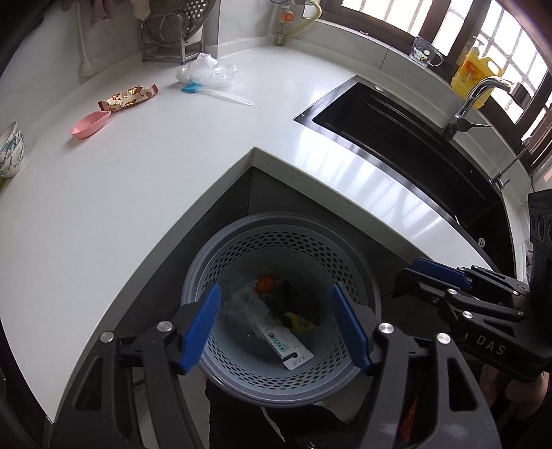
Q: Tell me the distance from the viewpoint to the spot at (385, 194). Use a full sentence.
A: Looking through the camera, the spot at (385, 194) is about 260mm away.
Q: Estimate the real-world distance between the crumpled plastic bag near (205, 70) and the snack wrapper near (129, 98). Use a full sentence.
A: distance from the crumpled plastic bag near (205, 70) to the snack wrapper near (129, 98) is roughly 157mm
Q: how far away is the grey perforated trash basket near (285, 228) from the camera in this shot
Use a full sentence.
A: From the look of it, the grey perforated trash basket near (285, 228) is 318mm from the camera.
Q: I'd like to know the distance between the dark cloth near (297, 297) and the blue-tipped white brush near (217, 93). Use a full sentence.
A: The distance of the dark cloth near (297, 297) from the blue-tipped white brush near (217, 93) is about 427mm.
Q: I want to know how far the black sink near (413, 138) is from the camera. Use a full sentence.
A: Looking through the camera, the black sink near (413, 138) is about 503mm away.
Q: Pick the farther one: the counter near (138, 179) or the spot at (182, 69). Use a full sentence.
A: Out of the counter near (138, 179) and the spot at (182, 69), the one further from the camera is the spot at (182, 69).
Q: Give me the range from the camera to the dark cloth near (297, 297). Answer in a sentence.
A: The distance from the camera to the dark cloth near (297, 297) comes out to 412mm.
